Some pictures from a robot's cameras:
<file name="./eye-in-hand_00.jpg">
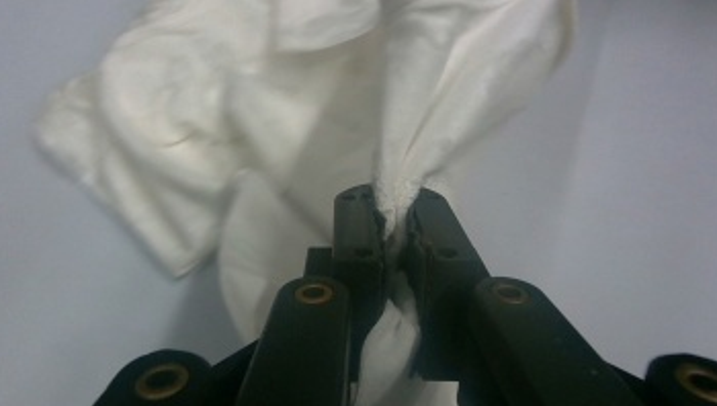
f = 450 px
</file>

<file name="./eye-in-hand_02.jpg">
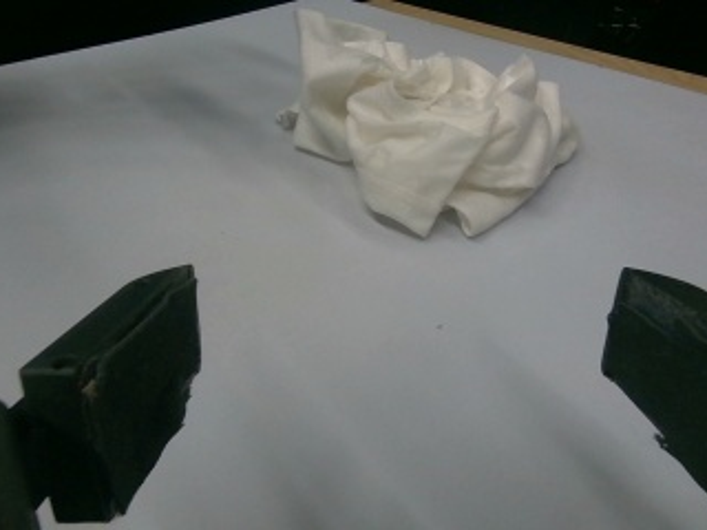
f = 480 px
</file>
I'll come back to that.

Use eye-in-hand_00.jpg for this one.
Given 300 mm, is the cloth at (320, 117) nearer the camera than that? yep
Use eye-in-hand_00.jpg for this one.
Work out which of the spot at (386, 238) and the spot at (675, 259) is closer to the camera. spot at (386, 238)
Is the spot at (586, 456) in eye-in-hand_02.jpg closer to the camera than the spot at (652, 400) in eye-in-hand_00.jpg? nope
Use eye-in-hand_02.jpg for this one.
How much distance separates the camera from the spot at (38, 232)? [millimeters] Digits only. 257
